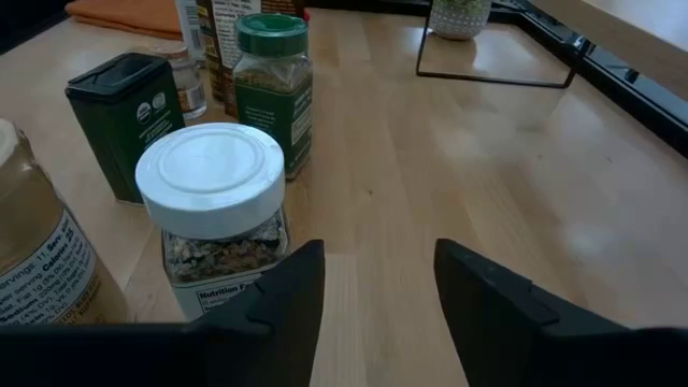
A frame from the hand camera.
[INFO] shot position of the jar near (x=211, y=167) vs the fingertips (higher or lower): higher
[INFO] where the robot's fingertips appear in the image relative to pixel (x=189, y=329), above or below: above
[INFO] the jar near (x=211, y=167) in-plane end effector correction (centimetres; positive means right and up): [-5.3, +2.6]
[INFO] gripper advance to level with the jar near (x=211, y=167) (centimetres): 0.7
